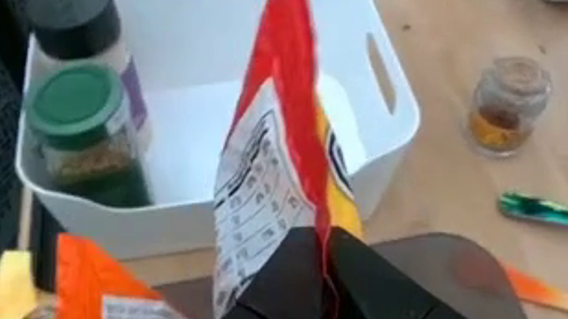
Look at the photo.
What distance is the spot at pixel (410,124) from the camera at? Measure in centimetres. Just the number.
29

The spot at pixel (445,308) is less than 20 cm from camera, true?
Yes

Tell me which of the spot at pixel (102,141) and the spot at pixel (275,74) sits nearer to the lens.
spot at pixel (275,74)

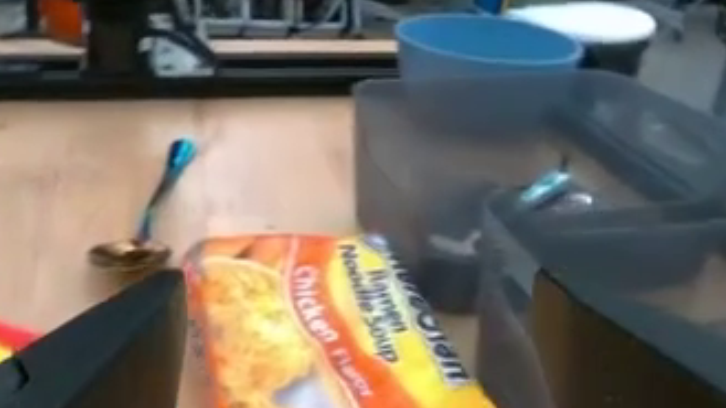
What distance is the spot at pixel (115,133) from the camera at? Measure in centimetres. Just the number.
52

The spot at pixel (175,190) is less than 20 cm from camera, true?
No

Tell me which of the spot at pixel (700,338) and the spot at pixel (226,395) sits nearer to the lens.
spot at pixel (700,338)

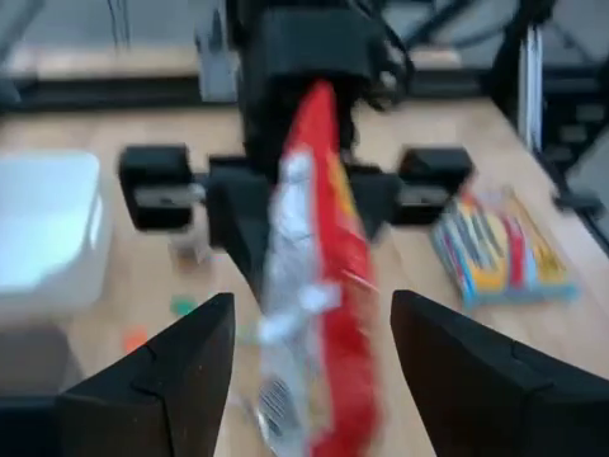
What distance is the spot at pixel (594,121) from the camera at? Measure in centimetres. Just the number.
70

The spot at pixel (62,250) is less than 80 cm from camera, true?
Yes

Tell me which of the spot at pixel (133,363) and the spot at pixel (533,258) sits nearer to the lens.
spot at pixel (133,363)

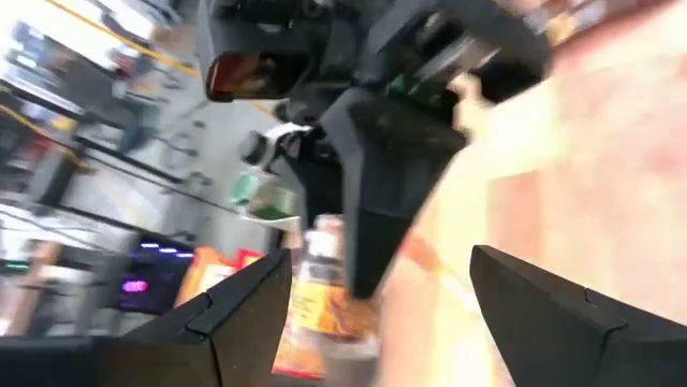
What distance is the spot at pixel (30,290) from the camera at? Measure in centimetres. Just the number.
227

The spot at pixel (564,225) is less than 41 cm from camera, true?
Yes

Tell me which of the spot at pixel (403,106) and the spot at pixel (74,310) sits nearer to the lens.
spot at pixel (403,106)

